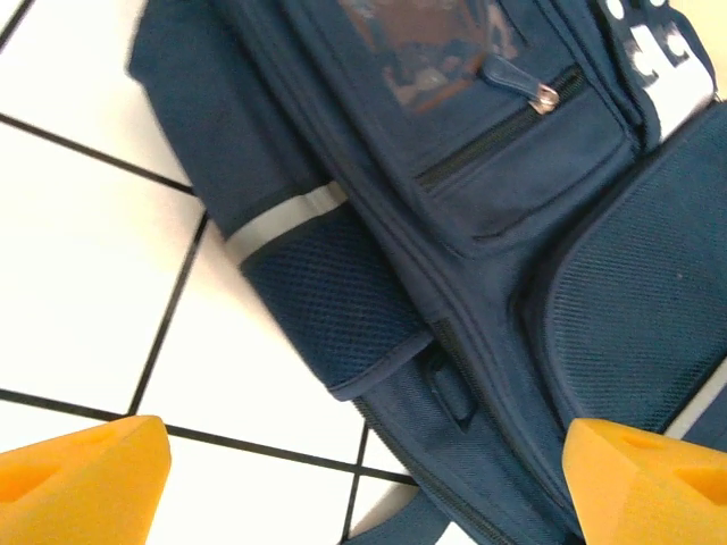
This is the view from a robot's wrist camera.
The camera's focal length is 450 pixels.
Say how far the spot at (469, 469) is from the spot at (217, 443). In metres, please.
0.107 meters
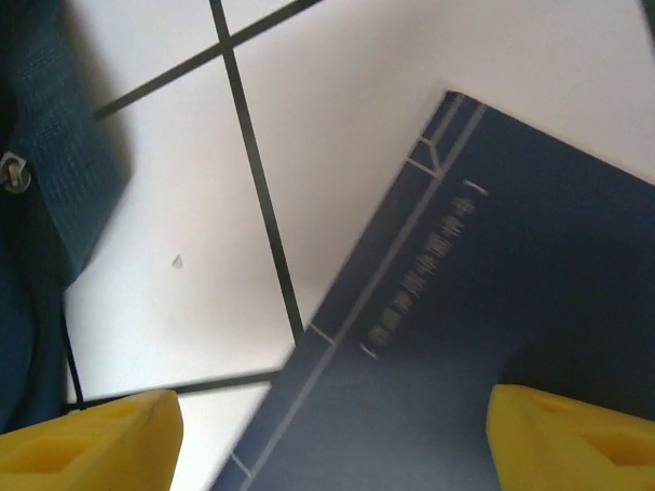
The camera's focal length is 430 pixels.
Say how far the spot at (24, 165) is from the spot at (16, 327). In metres, please.
0.053 meters
